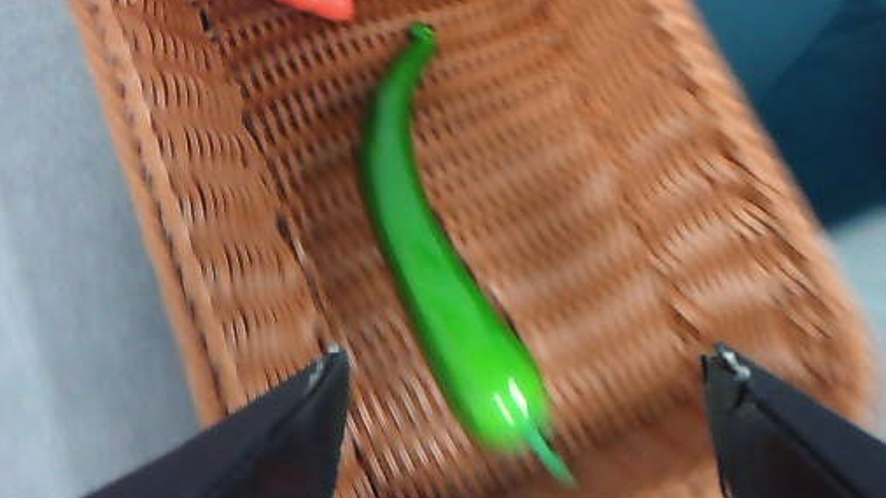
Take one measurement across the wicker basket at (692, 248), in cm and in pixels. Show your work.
Real size ≈ 19.9 cm
Opposite edges: (163, 293), (720, 56)
Apparent size = sqrt((720 - 163)^2 + (293 - 56)^2) = 605 px
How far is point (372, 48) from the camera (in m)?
0.324
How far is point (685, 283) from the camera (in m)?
0.298
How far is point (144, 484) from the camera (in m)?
0.087
